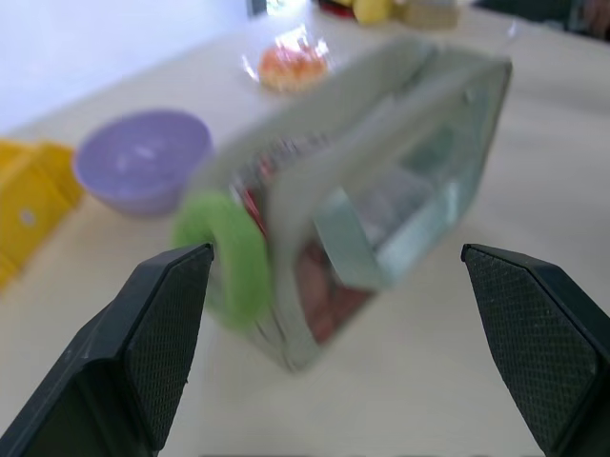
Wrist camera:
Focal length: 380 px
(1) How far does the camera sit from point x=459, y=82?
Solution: About 22.4 cm
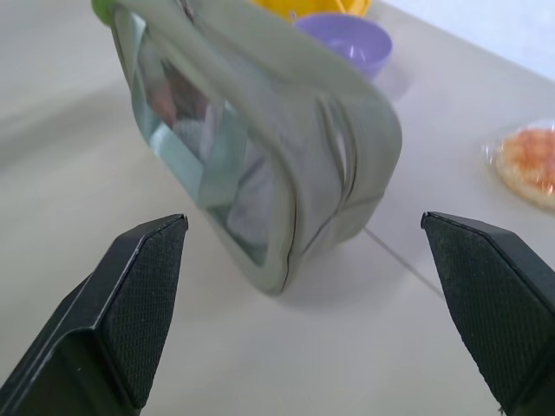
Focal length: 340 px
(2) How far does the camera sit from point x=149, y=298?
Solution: About 7.3 cm
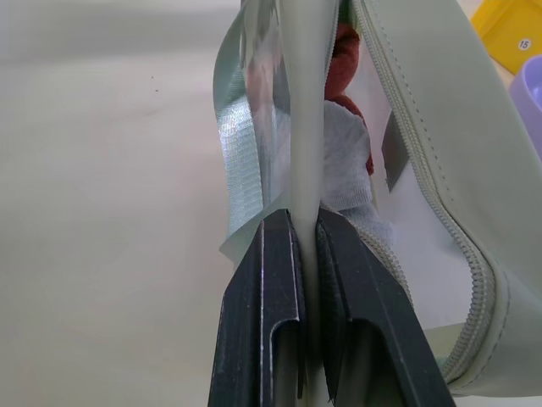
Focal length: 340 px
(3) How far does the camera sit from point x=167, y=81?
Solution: About 29.8 cm
